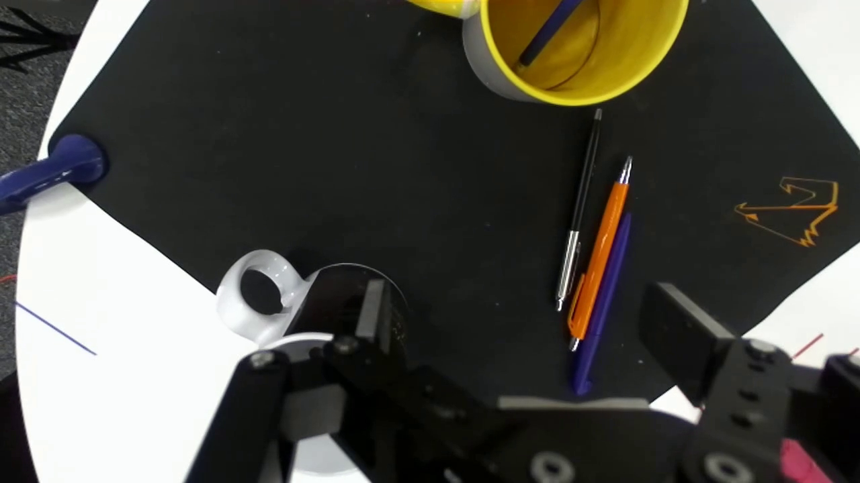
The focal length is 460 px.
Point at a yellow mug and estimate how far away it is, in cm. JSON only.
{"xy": [607, 47], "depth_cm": 24.4}
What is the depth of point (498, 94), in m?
0.280
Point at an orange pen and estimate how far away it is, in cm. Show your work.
Location: (580, 310)
Edge pixels: (569, 348), (628, 156)
Span in pixels = sqrt((628 - 569)**2 + (348 - 156)**2) = 201 px
True span ~ 14.0 cm
Distance from the camera = focal length * true span / span in pixels = 460 * 14.0 / 201 = 32.0 cm
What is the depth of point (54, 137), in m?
0.293
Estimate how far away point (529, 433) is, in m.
0.079
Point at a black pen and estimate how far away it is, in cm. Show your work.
Location: (572, 249)
Edge pixels: (559, 310), (601, 109)
Span in pixels = sqrt((601 - 559)**2 + (310 - 109)**2) = 205 px
True span ~ 13.6 cm
Distance from the camera = focal length * true span / span in pixels = 460 * 13.6 / 205 = 30.5 cm
